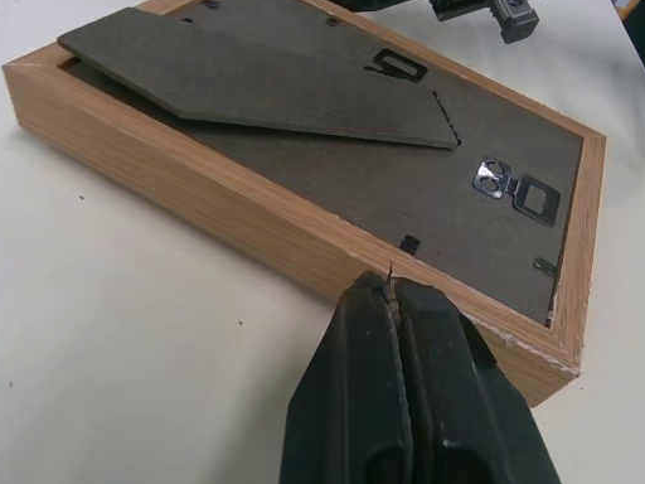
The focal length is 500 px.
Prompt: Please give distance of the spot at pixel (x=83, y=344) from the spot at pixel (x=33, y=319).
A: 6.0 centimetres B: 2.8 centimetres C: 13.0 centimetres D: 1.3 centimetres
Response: D

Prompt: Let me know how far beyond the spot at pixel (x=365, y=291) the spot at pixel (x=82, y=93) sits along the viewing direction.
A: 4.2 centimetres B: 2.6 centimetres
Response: A

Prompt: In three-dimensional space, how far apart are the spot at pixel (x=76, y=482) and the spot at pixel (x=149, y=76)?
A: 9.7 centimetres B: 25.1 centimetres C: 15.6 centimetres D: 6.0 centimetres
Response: A

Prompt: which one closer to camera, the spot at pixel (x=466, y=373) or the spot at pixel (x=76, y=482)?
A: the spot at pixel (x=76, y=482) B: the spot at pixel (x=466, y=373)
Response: B

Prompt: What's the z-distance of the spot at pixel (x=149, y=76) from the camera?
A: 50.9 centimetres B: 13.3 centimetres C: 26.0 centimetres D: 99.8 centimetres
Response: B

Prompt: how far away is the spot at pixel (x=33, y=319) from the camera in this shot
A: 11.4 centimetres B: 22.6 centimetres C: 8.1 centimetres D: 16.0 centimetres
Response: A

